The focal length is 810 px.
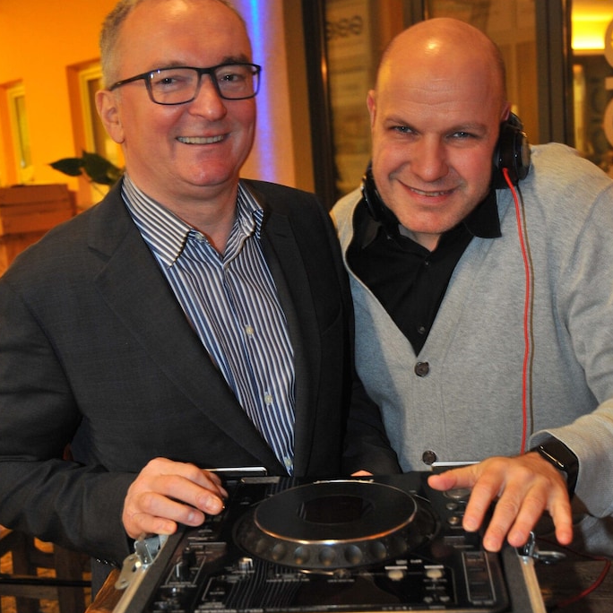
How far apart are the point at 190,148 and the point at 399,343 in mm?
534

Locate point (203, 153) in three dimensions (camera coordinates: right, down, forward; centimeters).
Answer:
(-18, -26, 140)

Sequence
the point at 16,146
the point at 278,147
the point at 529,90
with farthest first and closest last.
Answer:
the point at 16,146, the point at 278,147, the point at 529,90

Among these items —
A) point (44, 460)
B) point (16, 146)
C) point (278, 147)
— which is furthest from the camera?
point (16, 146)

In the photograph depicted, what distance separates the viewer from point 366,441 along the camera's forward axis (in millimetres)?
1548

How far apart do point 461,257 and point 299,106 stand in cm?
420

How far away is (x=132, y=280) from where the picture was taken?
4.39 feet

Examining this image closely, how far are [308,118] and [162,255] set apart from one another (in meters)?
4.33

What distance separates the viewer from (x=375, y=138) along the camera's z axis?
159cm

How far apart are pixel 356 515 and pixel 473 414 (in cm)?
74

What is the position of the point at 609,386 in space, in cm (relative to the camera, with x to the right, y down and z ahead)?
(51, 13, 136)

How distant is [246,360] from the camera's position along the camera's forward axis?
4.66 feet

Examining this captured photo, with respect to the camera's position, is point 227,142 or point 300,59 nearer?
point 227,142

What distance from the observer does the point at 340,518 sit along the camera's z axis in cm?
80

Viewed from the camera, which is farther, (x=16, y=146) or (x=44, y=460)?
(x=16, y=146)

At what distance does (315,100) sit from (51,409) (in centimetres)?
458

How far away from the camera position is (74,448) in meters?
1.44

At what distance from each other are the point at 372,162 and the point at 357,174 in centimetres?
404

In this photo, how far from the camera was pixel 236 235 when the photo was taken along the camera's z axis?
152 cm

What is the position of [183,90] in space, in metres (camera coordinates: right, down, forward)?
(-0.21, -0.37, 1.40)

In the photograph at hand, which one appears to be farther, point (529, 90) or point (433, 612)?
point (529, 90)

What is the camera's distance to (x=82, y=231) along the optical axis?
4.61 feet

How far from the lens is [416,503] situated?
0.84 m
